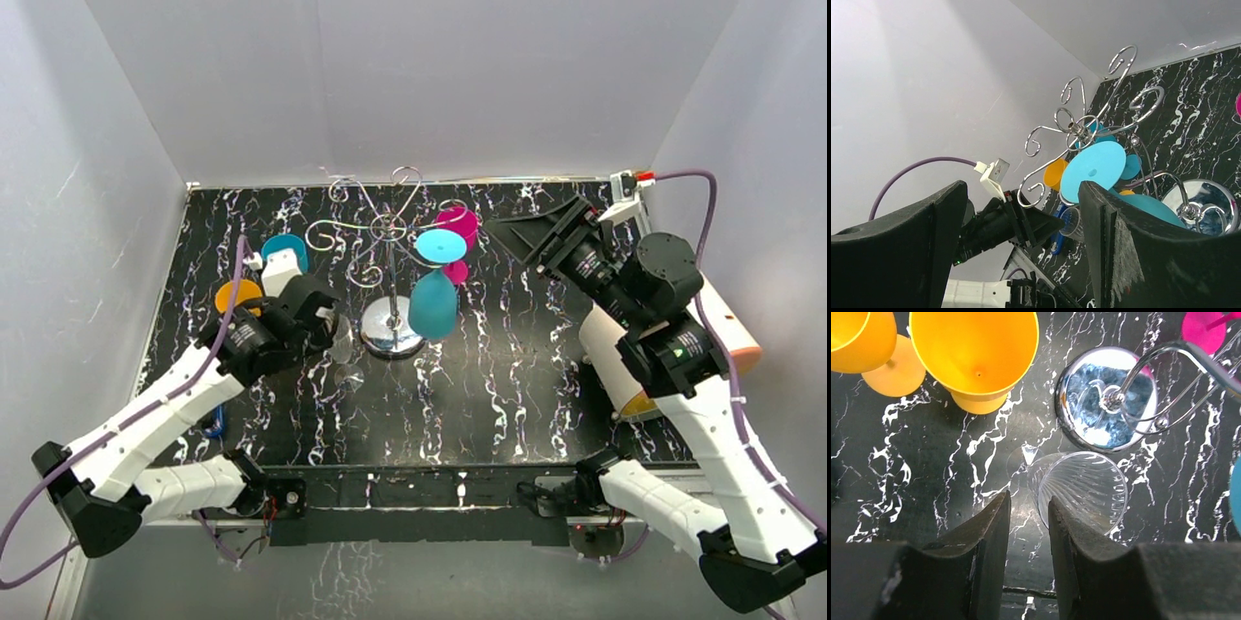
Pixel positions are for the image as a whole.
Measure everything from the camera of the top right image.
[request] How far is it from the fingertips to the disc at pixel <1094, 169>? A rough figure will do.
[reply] 5 inches in a straight line.
